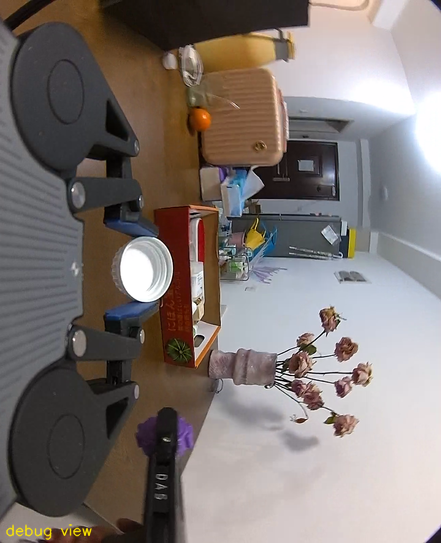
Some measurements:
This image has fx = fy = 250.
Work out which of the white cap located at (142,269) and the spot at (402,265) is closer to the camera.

The white cap located at (142,269) is closer.

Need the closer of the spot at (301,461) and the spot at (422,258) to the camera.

The nearer one is the spot at (301,461).

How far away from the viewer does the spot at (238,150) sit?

Roughly 64.0 cm.

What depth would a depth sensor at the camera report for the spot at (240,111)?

Somewhere near 59.8 cm.

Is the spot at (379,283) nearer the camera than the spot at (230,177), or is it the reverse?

Looks like the spot at (230,177).

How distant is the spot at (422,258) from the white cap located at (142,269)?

It's about 292.6 cm.

